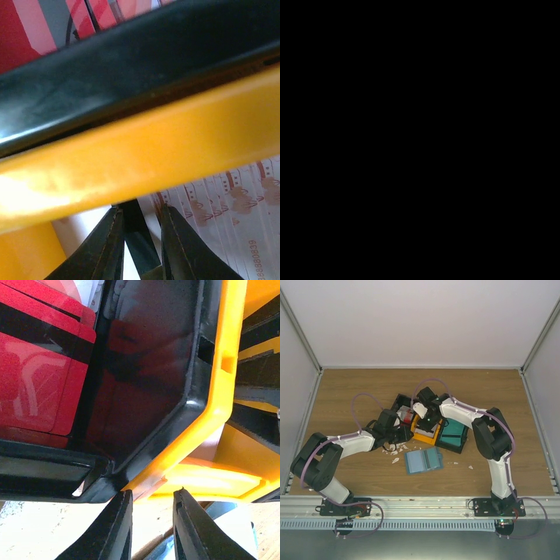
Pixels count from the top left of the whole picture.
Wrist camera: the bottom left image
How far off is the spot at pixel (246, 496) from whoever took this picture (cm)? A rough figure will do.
That's 15 cm.
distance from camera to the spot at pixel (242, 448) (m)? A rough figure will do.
Estimated at 0.17 m.
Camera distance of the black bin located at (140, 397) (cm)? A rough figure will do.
That's 8 cm.
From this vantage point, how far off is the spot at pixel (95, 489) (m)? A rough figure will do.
Roughly 0.09 m from the viewpoint.
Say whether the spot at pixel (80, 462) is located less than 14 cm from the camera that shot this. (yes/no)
yes
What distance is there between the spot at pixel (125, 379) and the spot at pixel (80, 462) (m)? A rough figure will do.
That's roughly 0.04 m.
